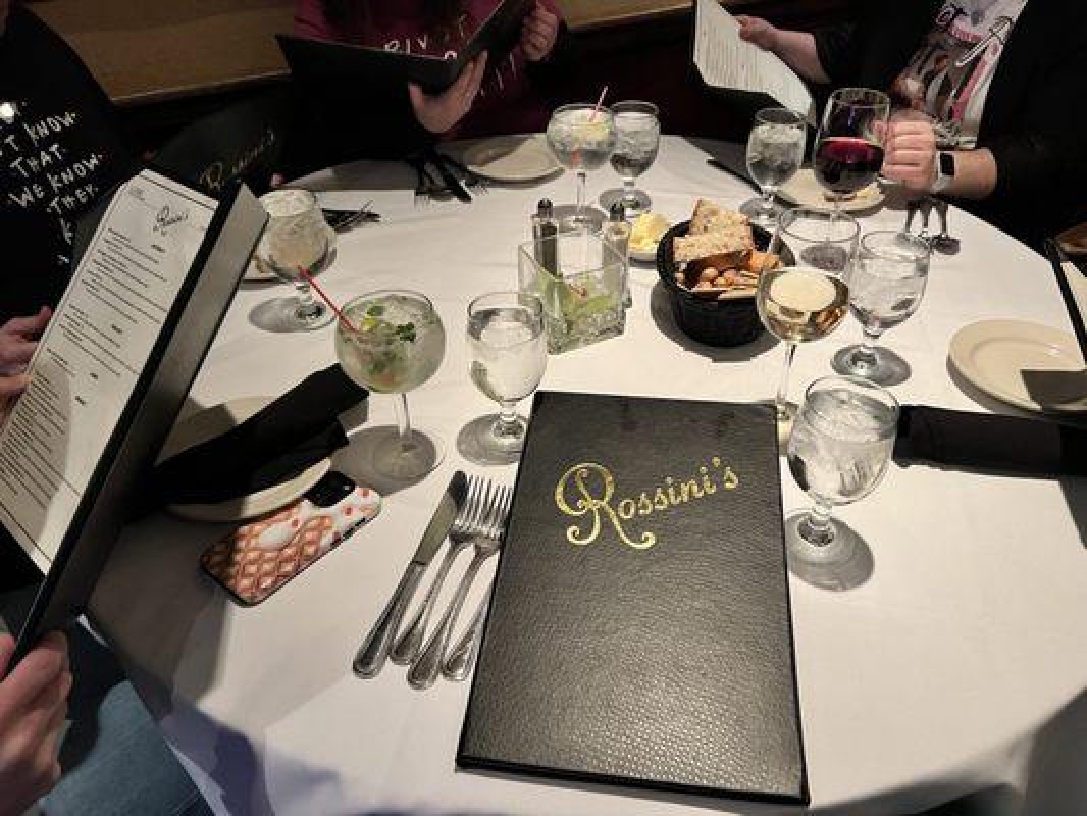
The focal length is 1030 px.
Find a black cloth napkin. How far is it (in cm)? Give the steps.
Position in the image: (264, 443)
Endpoints: (158, 500), (366, 390)
Apparent size = √((366 − 158)² + (500 − 390)²) = 235 px
Physical size ≈ 21.8 cm
Depth = focal length × physical size / apparent size = 1030 × 21.8 / 235 = 95.5 cm
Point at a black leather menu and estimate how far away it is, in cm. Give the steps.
Position in the image: (641, 604)
Endpoints: (641, 784), (645, 400)
Apparent size = √((645 − 641)² + (784 − 400)²) = 384 px
Physical size ≈ 30.3 cm
Depth = focal length × physical size / apparent size = 1030 × 30.3 / 384 = 81.3 cm
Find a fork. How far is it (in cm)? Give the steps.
Position in the image: (449, 617)
Endpoints: (417, 688), (510, 490)
Apparent size = √((510 − 417)² + (688 − 490)²) = 219 px
Physical size ≈ 17.0 cm
Depth = focal length × physical size / apparent size = 1030 × 17.0 / 219 = 80.0 cm
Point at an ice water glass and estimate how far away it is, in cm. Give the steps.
Position in the image: (837, 460)
Endpoints: (810, 562), (859, 378)
Apparent size = √((859 − 810)² + (562 − 378)²) = 190 px
Physical size ≈ 15.6 cm
Depth = focal length × physical size / apparent size = 1030 × 15.6 / 190 = 84.6 cm
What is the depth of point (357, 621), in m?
0.830
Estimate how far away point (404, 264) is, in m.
1.316
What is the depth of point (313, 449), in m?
0.971
